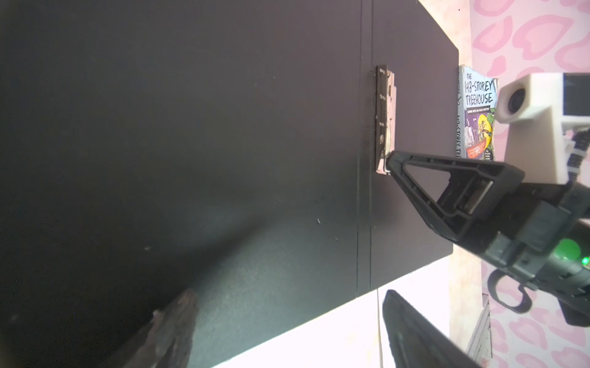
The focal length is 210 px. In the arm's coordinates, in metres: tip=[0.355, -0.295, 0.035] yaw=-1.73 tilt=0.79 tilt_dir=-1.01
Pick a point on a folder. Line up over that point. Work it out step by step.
Folder: pixel (223, 127)
Where the gripper would land: (253, 280)
Error right in the image: about -0.018 m
Error up in the image: about 0.079 m
Image right, in the arm's axes = (cos(yaw), sin(yaw)) = (cos(-1.73), sin(-1.73)) = (-0.159, -0.987)
Image up, in the arm's axes = (-sin(yaw), cos(yaw)) = (0.987, -0.159)
Move = error right * image right + error up * image up = -0.018 * (-0.159, -0.987) + 0.079 * (0.987, -0.159) = (0.081, 0.005) m
New position = tip + move = (0.355, -0.295) + (0.081, 0.005) = (0.436, -0.290) m
Distance to move = sqrt(0.081^2 + 0.005^2) = 0.081 m
Already lined up (within 0.02 m)? 0.081 >= 0.02, so no
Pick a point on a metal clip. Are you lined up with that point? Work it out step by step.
Metal clip: pixel (384, 121)
Where the gripper would land: (253, 280)
Error right in the image: about 0.137 m
Error up in the image: about 0.109 m
Image right, in the arm's axes = (cos(yaw), sin(yaw)) = (cos(-1.73), sin(-1.73)) = (-0.159, -0.987)
Image up, in the arm's axes = (-sin(yaw), cos(yaw)) = (0.987, -0.159)
Move = error right * image right + error up * image up = 0.137 * (-0.159, -0.987) + 0.109 * (0.987, -0.159) = (0.086, -0.153) m
New position = tip + move = (0.355, -0.295) + (0.086, -0.153) = (0.441, -0.448) m
Distance to move = sqrt(0.086^2 + (-0.153)^2) = 0.176 m
Lined up (within 0.02 m)? 0.176 >= 0.02, so no
